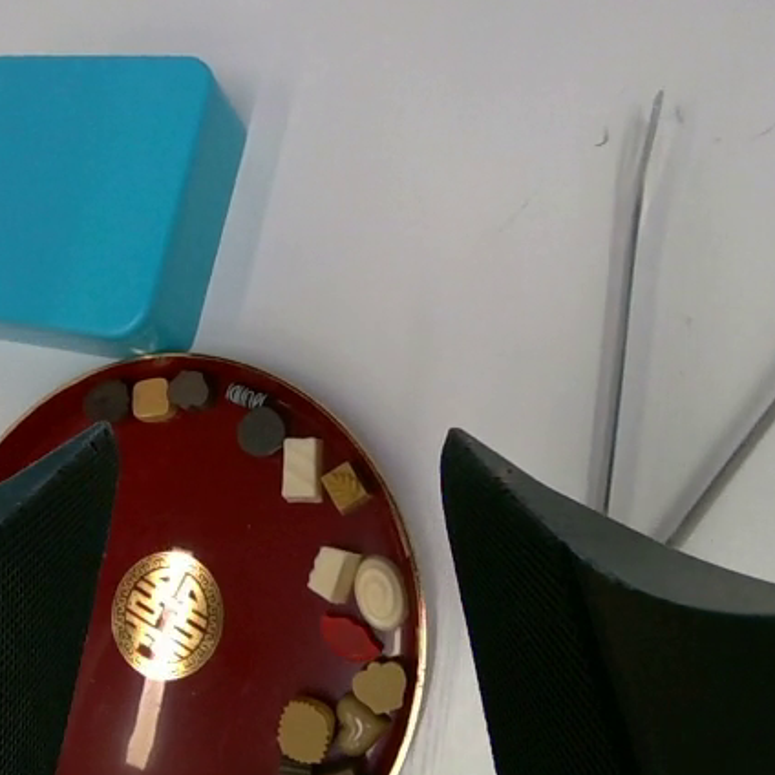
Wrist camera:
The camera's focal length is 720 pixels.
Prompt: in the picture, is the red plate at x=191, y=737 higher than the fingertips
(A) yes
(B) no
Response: B

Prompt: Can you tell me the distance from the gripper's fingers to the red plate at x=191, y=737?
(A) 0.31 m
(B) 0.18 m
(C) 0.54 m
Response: A

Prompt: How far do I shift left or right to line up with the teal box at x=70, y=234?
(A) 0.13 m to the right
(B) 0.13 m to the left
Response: B

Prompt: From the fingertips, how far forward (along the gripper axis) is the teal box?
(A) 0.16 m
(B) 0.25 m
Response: B

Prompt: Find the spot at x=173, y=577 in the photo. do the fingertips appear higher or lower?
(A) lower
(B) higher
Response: B

